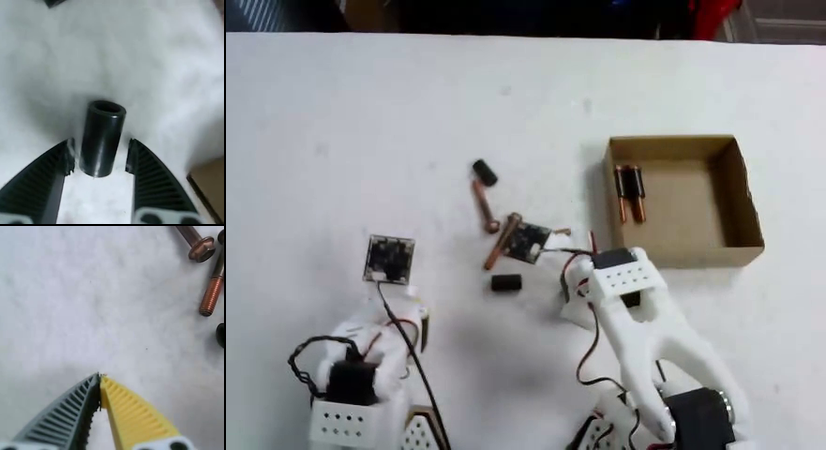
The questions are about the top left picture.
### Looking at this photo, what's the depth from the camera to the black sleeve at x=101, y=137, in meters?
~0.123 meters

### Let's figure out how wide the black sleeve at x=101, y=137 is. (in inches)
~0.8 inches

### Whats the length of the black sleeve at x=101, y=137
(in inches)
~1.7 inches

